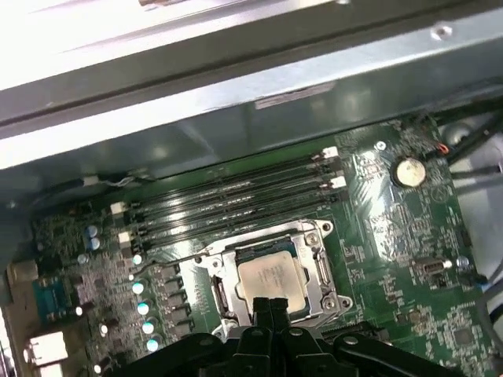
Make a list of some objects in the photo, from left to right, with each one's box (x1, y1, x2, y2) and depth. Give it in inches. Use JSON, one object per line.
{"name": "black cable", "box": [28, 178, 84, 208], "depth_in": 6.6}
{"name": "green motherboard", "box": [33, 120, 493, 376], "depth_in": 8.7}
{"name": "silver cylindrical capacitor", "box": [137, 300, 152, 316], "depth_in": 8.5}
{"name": "silver cylindrical capacitor", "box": [142, 317, 159, 335], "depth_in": 8.5}
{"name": "silver cylindrical capacitor", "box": [146, 335, 163, 352], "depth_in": 8.5}
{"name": "metal CPU socket", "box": [190, 219, 352, 335], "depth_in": 8.4}
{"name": "black cable", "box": [433, 96, 503, 126], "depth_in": 9.2}
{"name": "black cable", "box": [446, 111, 503, 165], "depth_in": 9.0}
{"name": "black cable", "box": [451, 166, 501, 180], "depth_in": 9.2}
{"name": "black cable", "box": [475, 280, 503, 354], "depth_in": 8.1}
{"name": "black cable", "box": [488, 258, 503, 284], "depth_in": 7.7}

